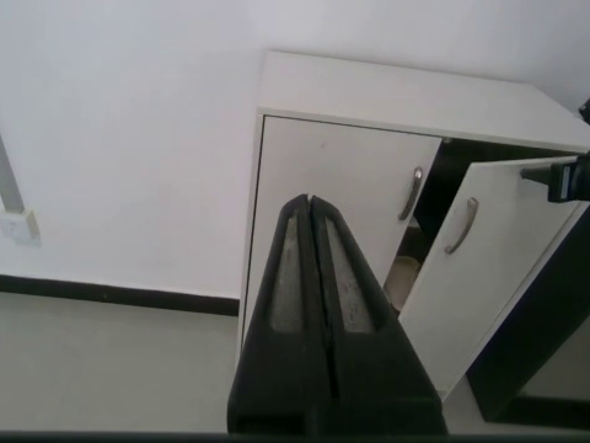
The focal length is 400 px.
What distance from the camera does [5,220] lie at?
0.94 m

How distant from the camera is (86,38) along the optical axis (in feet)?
2.36

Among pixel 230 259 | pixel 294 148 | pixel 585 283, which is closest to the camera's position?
pixel 294 148

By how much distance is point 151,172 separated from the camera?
888 mm

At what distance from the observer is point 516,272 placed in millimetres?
701

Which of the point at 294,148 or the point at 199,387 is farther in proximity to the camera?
the point at 199,387

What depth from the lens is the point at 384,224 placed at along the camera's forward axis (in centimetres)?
63.3

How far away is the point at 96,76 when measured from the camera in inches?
29.96

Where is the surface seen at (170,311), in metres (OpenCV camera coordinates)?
(-0.362, 0.261, 1.142)

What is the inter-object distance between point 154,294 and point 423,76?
0.87 m

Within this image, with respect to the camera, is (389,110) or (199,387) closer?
(389,110)

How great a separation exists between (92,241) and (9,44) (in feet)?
1.55

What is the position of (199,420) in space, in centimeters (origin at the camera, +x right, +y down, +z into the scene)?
(-22.8, 47.3, 93.8)

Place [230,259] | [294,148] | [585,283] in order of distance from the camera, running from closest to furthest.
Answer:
[294,148], [585,283], [230,259]

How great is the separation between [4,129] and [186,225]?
434 mm

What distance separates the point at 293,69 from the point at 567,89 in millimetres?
541

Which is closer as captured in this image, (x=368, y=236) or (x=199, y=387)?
(x=368, y=236)

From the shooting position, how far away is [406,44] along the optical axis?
73.8 centimetres

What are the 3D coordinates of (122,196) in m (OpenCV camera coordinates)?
(-0.406, -0.059, 0.923)

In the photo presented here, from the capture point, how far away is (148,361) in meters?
1.03

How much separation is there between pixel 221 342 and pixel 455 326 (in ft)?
2.02

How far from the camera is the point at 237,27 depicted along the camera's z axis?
715 mm

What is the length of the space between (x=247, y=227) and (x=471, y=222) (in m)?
0.34
